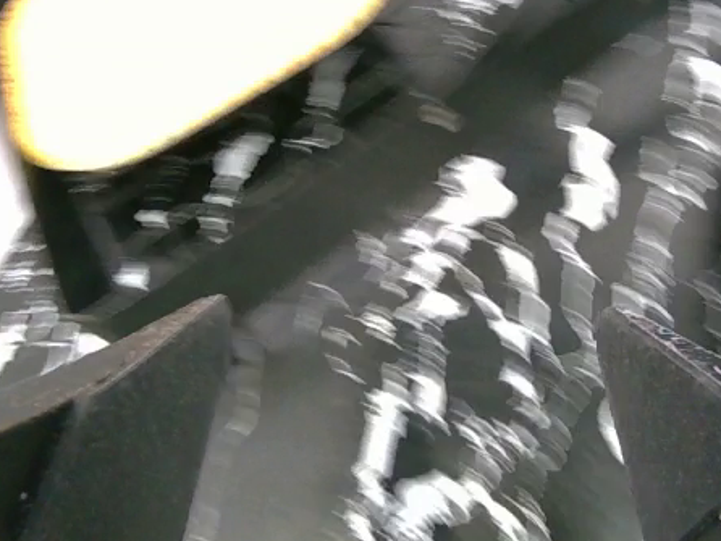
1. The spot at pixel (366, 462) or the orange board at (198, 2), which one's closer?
The spot at pixel (366, 462)
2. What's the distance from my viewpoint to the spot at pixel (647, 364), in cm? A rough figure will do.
12 cm
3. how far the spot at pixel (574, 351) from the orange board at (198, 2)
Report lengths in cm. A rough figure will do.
25 cm
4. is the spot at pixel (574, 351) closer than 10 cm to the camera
No
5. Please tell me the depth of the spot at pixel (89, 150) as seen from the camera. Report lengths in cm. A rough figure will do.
29 cm
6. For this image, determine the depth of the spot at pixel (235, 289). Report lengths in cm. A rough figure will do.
24 cm
